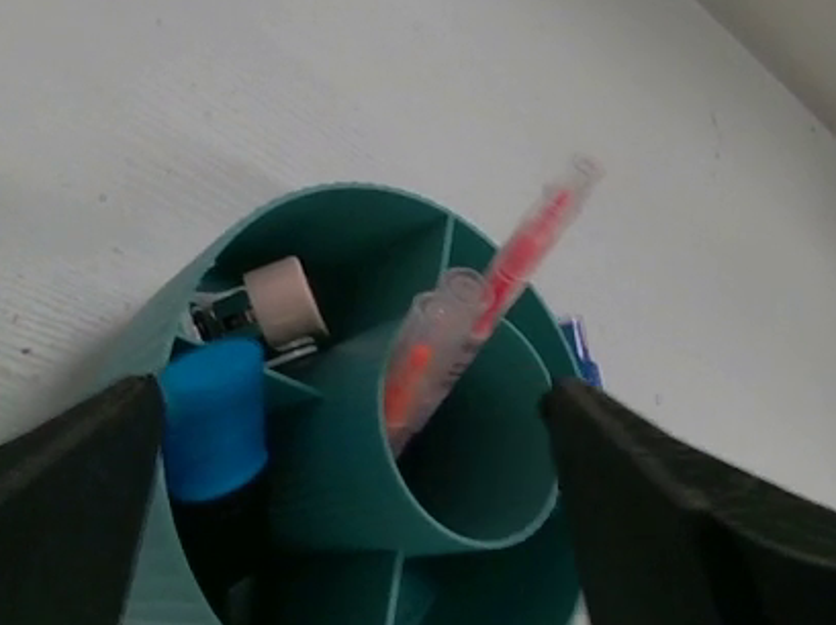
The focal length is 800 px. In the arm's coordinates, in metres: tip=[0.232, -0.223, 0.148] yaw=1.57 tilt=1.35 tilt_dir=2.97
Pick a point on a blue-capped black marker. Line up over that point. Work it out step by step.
Blue-capped black marker: at (213, 417)
Going straight down, the gripper lands at: (242, 433)
Error right in the image ~ -0.008 m
Error up in the image ~ 0.002 m
Image right, in the arm's axes = (cos(yaw), sin(yaw)) = (cos(1.57), sin(1.57)) = (0.001, 1.000)
Image up, in the arm's axes = (-sin(yaw), cos(yaw)) = (-1.000, 0.001)
Move = error right * image right + error up * image up = -0.008 * (0.001, 1.000) + 0.002 * (-1.000, 0.001) = (-0.002, -0.008) m
Goal = tip + move = (0.232, -0.223) + (-0.002, -0.008) = (0.230, -0.231) m
Length of the move = sqrt((-0.002)**2 + (-0.008)**2) = 0.008 m
Lined up already (within 0.02 m)? 0.008 < 0.02, so yes
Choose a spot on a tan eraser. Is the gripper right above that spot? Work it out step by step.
Tan eraser: at (281, 295)
Going straight down, the gripper lands at: (242, 433)
Error right in the image ~ 0.012 m
Error up in the image ~ 0.040 m
Image right, in the arm's axes = (cos(yaw), sin(yaw)) = (cos(1.57), sin(1.57)) = (0.001, 1.000)
Image up, in the arm's axes = (-sin(yaw), cos(yaw)) = (-1.000, 0.001)
Move = error right * image right + error up * image up = 0.012 * (0.001, 1.000) + 0.040 * (-1.000, 0.001) = (-0.040, 0.012) m
Goal = tip + move = (0.232, -0.223) + (-0.040, 0.012) = (0.192, -0.211) m
Length of the move = sqrt((-0.040)**2 + 0.012**2) = 0.042 m
Lined up (within 0.02 m)? 0.042 >= 0.02, so no
